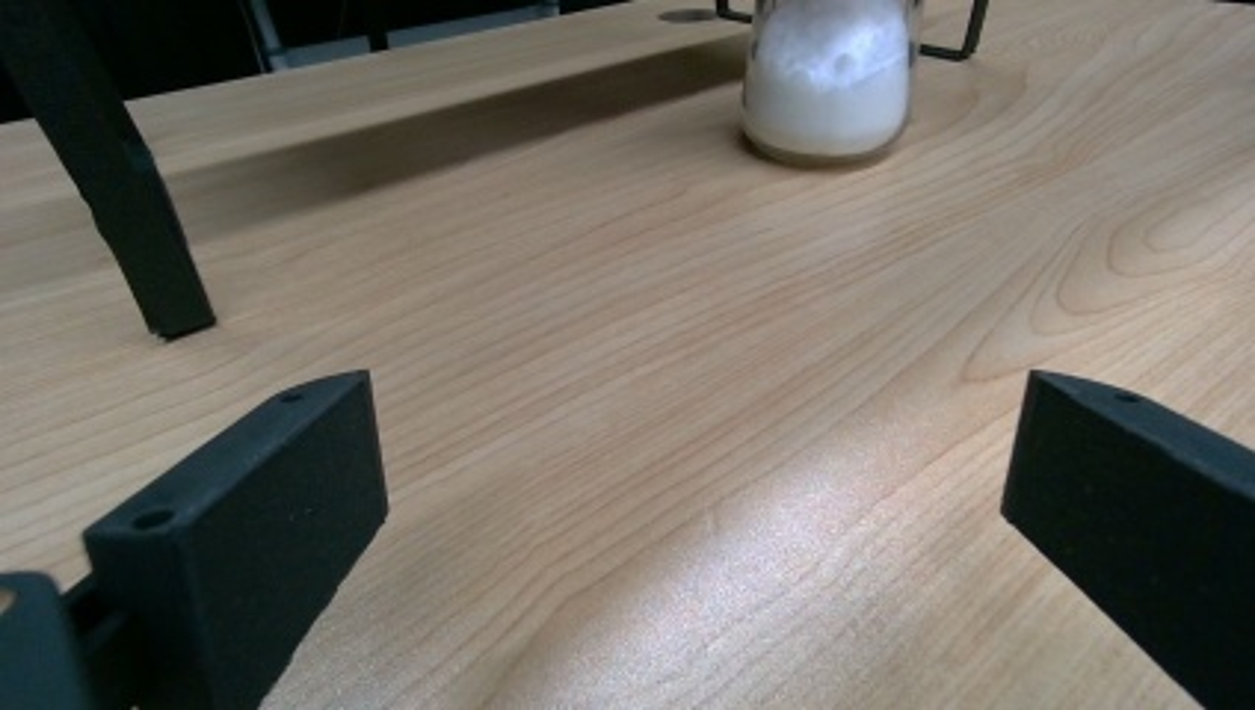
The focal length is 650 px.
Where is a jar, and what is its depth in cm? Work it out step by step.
Position in the image: (833, 48)
Edges: (747, 81), (910, 81)
Size in the image = 910 − 747 = 163 px
Physical size ≈ 8.8 cm
Depth = focal length × physical size ÷ size in the image = 650 × 8.8 ÷ 163 = 35.1 cm
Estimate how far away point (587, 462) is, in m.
0.201
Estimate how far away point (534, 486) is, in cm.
19.4
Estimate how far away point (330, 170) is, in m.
0.400
